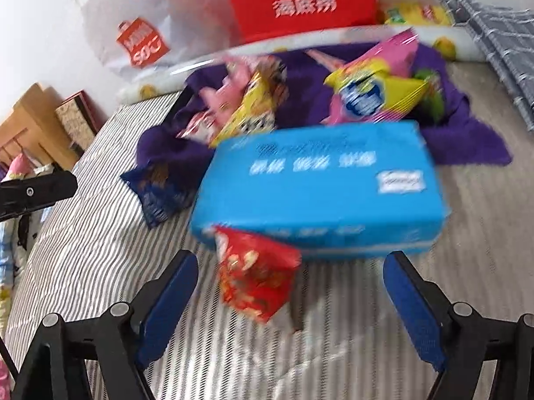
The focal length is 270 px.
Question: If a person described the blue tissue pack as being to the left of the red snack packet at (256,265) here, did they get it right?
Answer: no

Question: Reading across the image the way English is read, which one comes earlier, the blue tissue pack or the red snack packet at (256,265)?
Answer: the red snack packet

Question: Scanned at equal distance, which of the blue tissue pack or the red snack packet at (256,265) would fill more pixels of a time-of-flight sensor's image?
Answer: the blue tissue pack

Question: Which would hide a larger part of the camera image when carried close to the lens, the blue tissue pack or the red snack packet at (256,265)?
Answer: the blue tissue pack

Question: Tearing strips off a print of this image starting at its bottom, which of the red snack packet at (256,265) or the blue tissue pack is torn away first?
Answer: the red snack packet

